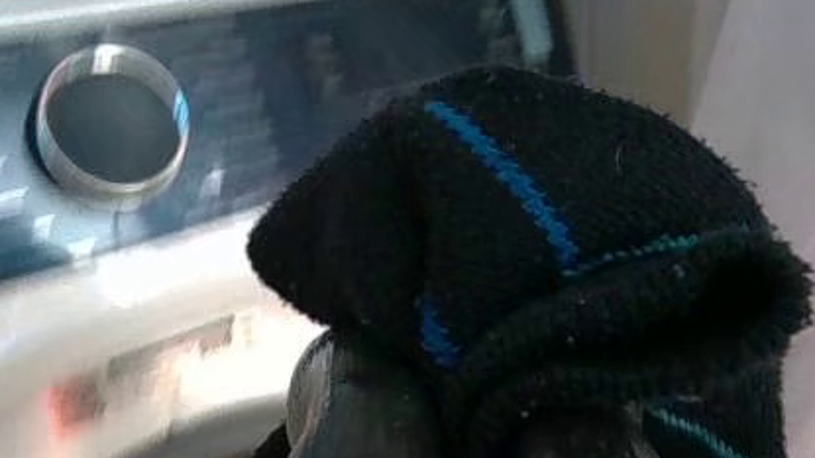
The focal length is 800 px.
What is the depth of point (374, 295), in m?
0.078
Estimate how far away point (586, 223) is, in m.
0.066
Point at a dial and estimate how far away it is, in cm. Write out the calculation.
Position in the image: (110, 116)
Edges: (92, 201), (131, 47)
Size in pixels = √((131 - 92)² + (201 - 47)²) = 159 px
Actual size ≈ 5.8 cm
Distance = focal length · actual size / size in pixels = 800 · 5.8 / 159 = 29.2 cm
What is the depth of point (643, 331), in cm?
6.5
